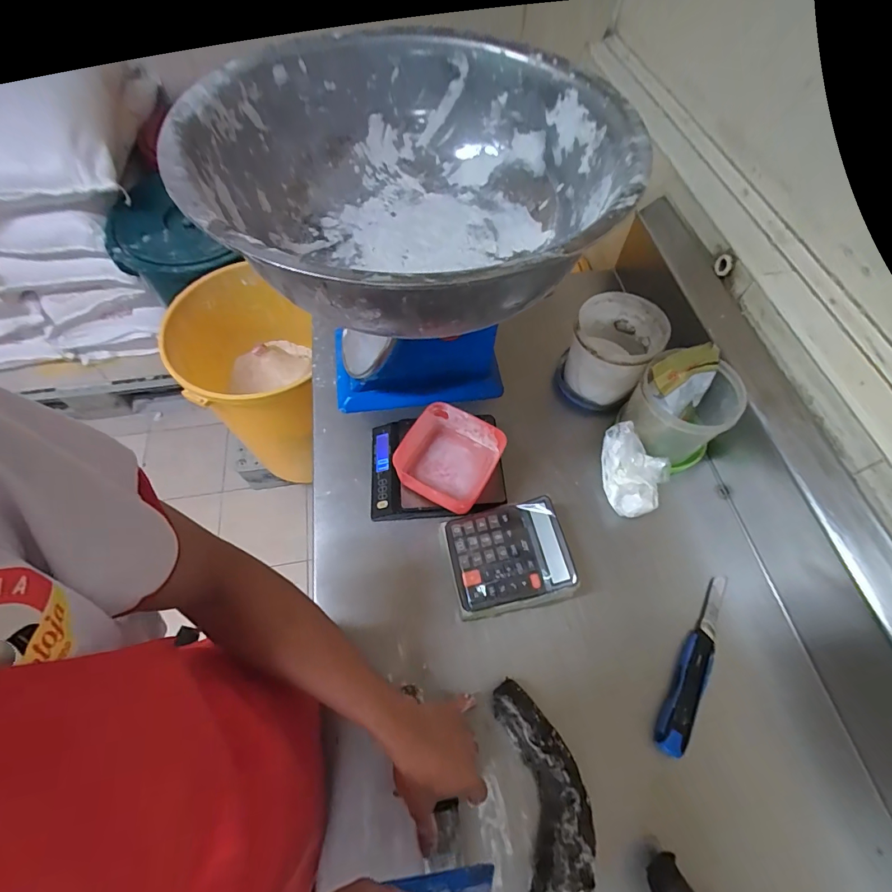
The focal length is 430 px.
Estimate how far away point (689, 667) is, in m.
0.545
